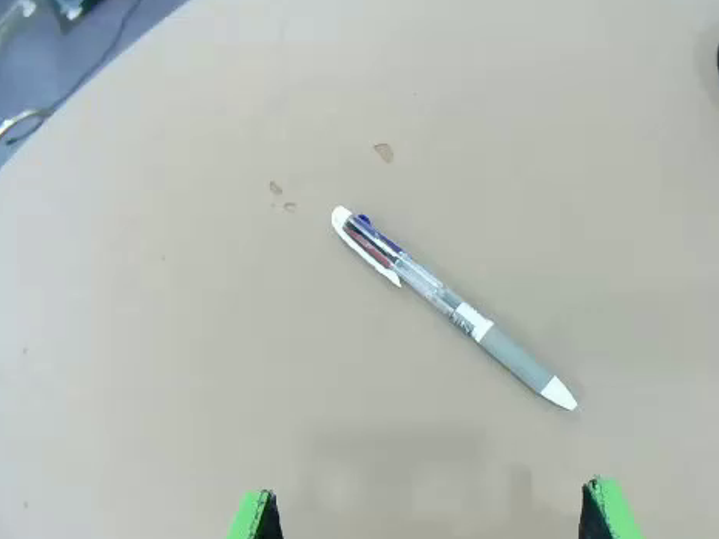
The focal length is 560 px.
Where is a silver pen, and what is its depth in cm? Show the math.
Location: (355, 229)
Opposite edges: (333, 212), (570, 410)
Span in the image = sqrt((570 - 333)^2 + (410 - 212)^2) = 309 px
Real span ≈ 14.1 cm
Distance from the camera = focal length * real span / span in the image = 560 * 14.1 / 309 = 25.6 cm
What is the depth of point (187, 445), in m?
0.26
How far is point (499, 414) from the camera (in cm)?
24.3
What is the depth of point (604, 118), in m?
0.25
